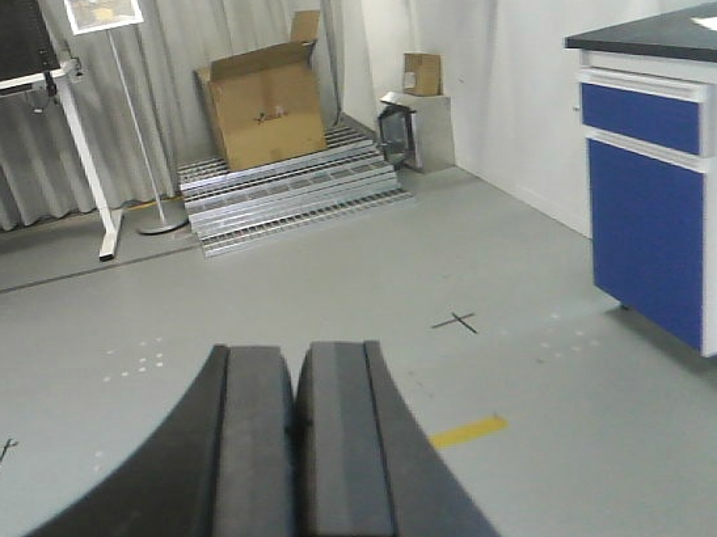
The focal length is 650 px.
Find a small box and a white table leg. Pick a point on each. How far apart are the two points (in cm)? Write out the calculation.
Small box: pixel (261, 92), depth ≈ 295.5 cm
White table leg: pixel (113, 216), depth ≈ 331.7 cm
Gap across the image ≈ 96.1 cm
Depth gap = 331.7 - 295.5 = 36.2 cm
Straight-line distance = √(gap across the image² + depth gap²) = √(96.1² + 36.2²) = 102.7 cm
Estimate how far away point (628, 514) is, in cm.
118.3
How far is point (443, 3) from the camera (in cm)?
292.5
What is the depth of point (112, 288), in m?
2.568
